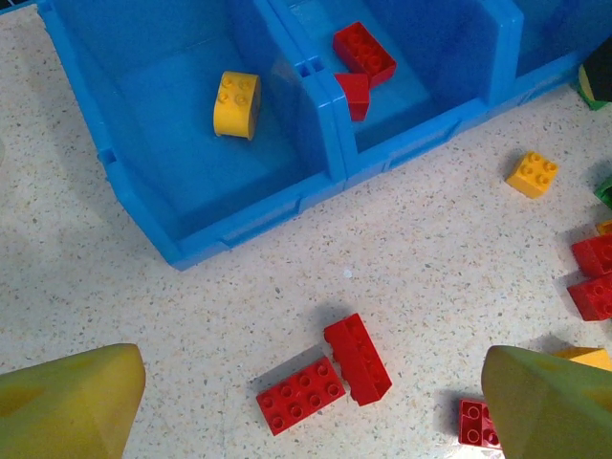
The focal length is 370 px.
If you extend the line from the yellow brick at x=532, y=177 through the red lego at x=364, y=372 beyond the red lego at x=364, y=372, does it keep heading right or left horizontally?
=> Left.
Suppose the robot is aiming for the red lego at x=364, y=372 but is positioned above the yellow brick at x=532, y=177 by mistake. To fix this, should it move right or left?
=> Left.
